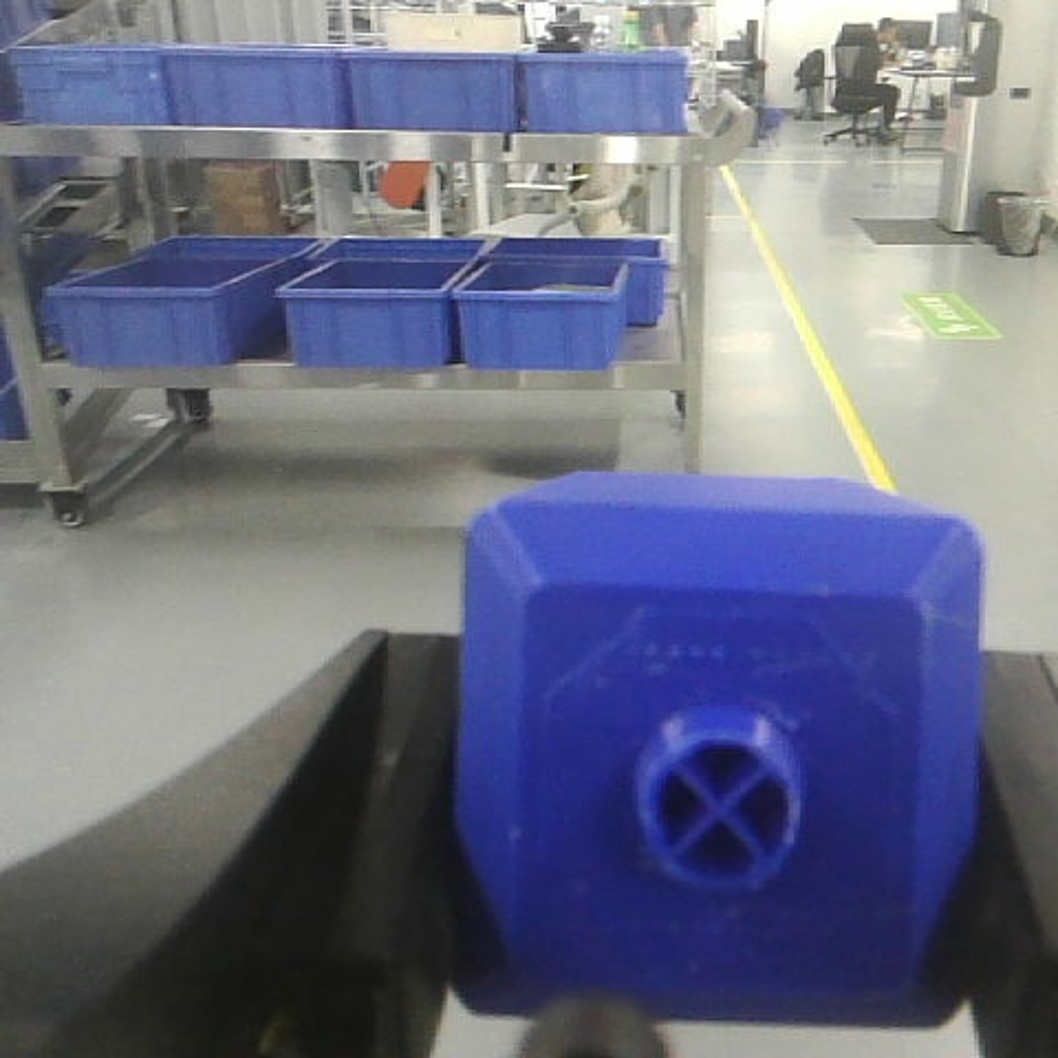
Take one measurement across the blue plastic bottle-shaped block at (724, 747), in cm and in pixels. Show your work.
Real size ≈ 4.3 cm
Endpoints: (461, 739), (976, 756)
Size in the image = √((976 − 461)² + (756 − 739)²) = 515 px
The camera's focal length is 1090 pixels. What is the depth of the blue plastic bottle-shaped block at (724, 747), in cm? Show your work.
Depth = focal length × real size ÷ size in the image = 1090 × 4.3 ÷ 515 = 9.1 cm
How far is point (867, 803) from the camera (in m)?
0.088
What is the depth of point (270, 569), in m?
2.369
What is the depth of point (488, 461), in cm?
291.9
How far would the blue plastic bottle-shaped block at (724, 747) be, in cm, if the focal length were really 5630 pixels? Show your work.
Depth = focal length × real size ÷ size in the image = 5630 × 4.3 ÷ 515 = 47.0 cm
